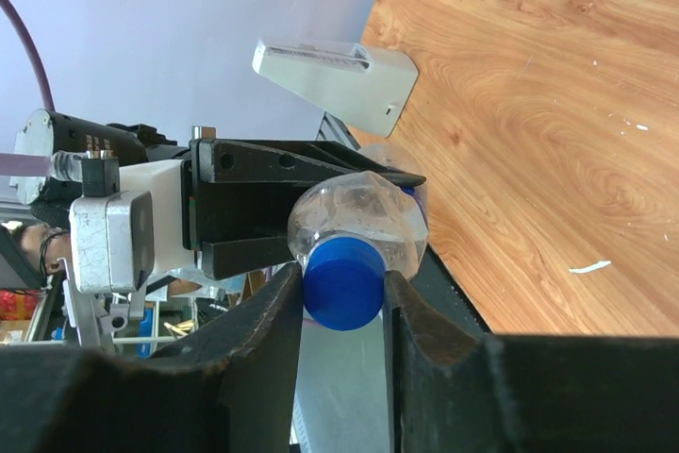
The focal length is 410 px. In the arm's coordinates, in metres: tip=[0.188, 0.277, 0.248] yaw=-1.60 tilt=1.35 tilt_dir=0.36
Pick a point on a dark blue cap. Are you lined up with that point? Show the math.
Dark blue cap: pixel (345, 268)
Where the gripper would land if lowered vertically: (663, 295)
Error right in the image ≈ 0.011 m, ignoring height (the point only appears left of the landing spot because of the viewpoint)
Error up in the image ≈ -0.001 m
Image right, in the arm's axes = (cos(yaw), sin(yaw)) = (cos(-1.60), sin(-1.60)) = (-0.029, -1.000)
Image up, in the arm's axes = (-sin(yaw), cos(yaw)) = (1.000, -0.029)
Move = error right × image right + error up × image up = 0.011 × (-0.029, -1.000) + (-0.001) × (1.000, -0.029) = (-0.001, -0.011) m
New position = tip + move = (0.188, 0.277) + (-0.001, -0.011) = (0.187, 0.266) m
Distance to move = √((-0.001)² + (-0.011)²) = 0.011 m
Lined up (within 0.02 m)? 0.011 < 0.02, so yes
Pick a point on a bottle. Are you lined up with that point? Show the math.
Bottle: pixel (356, 219)
Where the gripper would land if lowered vertically: (663, 295)
Error right in the image ≈ -0.011 m
Error up in the image ≈ 0.025 m
Image right, in the arm's axes = (cos(yaw), sin(yaw)) = (cos(-1.60), sin(-1.60)) = (-0.029, -1.000)
Image up, in the arm's axes = (-sin(yaw), cos(yaw)) = (1.000, -0.029)
Move = error right × image right + error up × image up = -0.011 × (-0.029, -1.000) + 0.025 × (1.000, -0.029) = (0.025, 0.010) m
New position = tip + move = (0.188, 0.277) + (0.025, 0.010) = (0.213, 0.287) m
Distance to move = √(0.025² + 0.010²) = 0.027 m
Lined up (within 0.02 m)? 0.027 ≥ 0.02, so no
